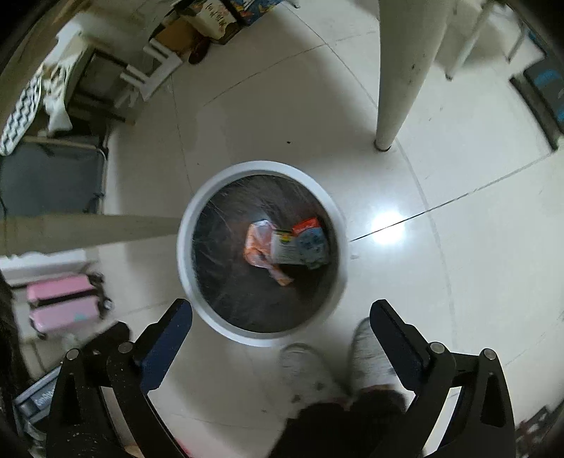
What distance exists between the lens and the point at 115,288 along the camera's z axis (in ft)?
2.631

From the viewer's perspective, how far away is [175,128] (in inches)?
25.73

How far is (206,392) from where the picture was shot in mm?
666

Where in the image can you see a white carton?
(286, 248)

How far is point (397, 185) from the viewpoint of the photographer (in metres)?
0.478

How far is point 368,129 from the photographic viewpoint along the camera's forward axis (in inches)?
19.23

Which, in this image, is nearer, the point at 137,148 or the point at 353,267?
the point at 353,267

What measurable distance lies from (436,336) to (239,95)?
37.27 inches

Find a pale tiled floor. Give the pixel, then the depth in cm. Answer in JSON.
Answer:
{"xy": [441, 169], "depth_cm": 44.0}

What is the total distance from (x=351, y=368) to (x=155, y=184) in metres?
0.883

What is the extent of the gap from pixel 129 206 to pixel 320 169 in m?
0.772

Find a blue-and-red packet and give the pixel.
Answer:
[312,241]

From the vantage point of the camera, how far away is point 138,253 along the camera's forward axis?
0.722m

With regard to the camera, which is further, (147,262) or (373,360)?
(147,262)

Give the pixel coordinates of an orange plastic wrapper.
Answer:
(259, 247)

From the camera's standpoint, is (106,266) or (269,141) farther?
(106,266)

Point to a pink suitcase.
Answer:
(60, 303)

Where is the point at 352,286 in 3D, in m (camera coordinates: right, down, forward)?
(0.176, 0.118, 0.518)

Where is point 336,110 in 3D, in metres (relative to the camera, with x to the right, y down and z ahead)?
(0.147, -0.353, 0.505)

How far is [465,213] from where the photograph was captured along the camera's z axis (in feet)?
1.402

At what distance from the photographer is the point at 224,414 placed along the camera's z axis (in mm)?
662

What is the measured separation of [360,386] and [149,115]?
1.264 m
